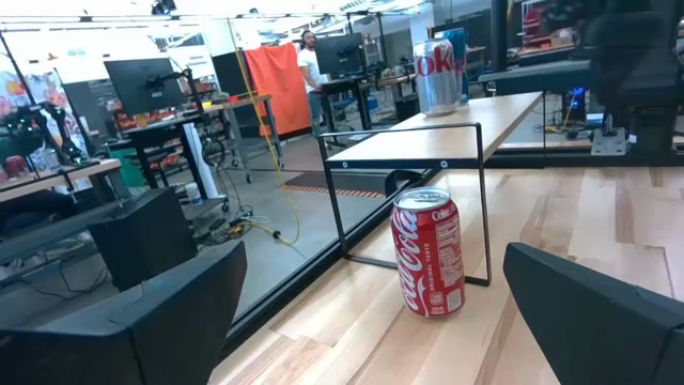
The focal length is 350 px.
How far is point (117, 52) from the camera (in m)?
4.14
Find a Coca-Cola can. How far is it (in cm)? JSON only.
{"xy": [425, 228], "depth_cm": 30.9}
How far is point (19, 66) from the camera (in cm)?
344.6
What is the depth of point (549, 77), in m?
0.74
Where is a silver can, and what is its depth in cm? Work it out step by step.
Position in the image: (438, 90)
Edges: (417, 80), (455, 74)
Size in pixels = √((455 - 417)² + (80 - 74)²) = 38 px
True size ≈ 6.2 cm
Depth = focal length × true size / size in pixels = 350 × 6.2 / 38 = 57.1 cm
